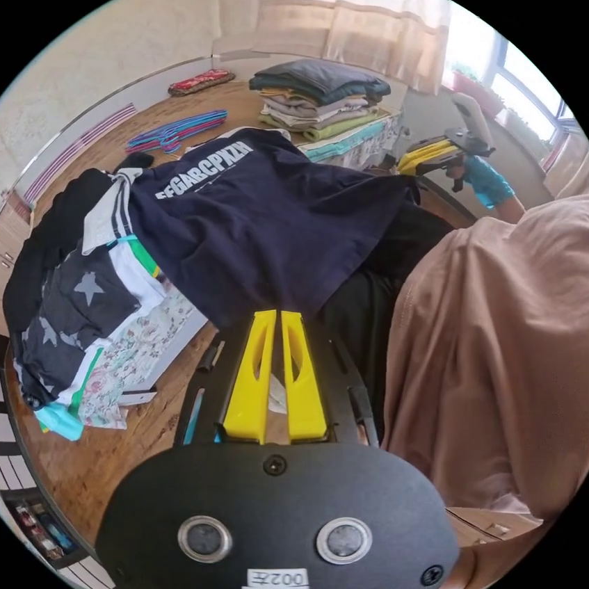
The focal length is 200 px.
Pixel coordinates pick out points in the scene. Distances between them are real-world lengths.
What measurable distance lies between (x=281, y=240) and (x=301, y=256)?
5.8cm

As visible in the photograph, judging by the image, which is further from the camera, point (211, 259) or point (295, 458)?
point (211, 259)

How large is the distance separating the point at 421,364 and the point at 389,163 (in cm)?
191.8

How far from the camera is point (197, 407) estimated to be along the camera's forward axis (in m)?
0.060

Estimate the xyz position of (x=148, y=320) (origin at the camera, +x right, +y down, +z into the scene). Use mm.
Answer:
(-374, 60, 414)

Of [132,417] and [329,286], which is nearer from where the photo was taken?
[329,286]

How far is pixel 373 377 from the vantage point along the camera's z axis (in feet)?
0.624

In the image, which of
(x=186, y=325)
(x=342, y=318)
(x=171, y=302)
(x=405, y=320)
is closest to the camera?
(x=405, y=320)

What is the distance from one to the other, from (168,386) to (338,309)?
35.76 inches

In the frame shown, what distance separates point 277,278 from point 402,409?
0.225 m

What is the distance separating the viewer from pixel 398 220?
1.003 ft

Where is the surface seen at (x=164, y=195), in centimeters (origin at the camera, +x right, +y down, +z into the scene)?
(-33.4, -26.7, 41.0)

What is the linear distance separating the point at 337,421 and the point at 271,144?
2.159 feet

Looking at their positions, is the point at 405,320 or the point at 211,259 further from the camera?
the point at 211,259

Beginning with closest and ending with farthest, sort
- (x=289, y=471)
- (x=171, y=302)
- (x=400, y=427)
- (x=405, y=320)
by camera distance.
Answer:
(x=289, y=471)
(x=400, y=427)
(x=405, y=320)
(x=171, y=302)

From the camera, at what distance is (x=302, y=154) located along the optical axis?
19.74 inches

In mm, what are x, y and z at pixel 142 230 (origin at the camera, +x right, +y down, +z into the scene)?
(-292, -131, 302)

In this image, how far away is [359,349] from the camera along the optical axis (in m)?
0.208

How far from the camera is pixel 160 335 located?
0.496 meters

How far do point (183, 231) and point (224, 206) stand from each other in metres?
0.108

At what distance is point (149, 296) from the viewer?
338mm

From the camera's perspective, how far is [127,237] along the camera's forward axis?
0.971 ft

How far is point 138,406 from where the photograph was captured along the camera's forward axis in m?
0.674
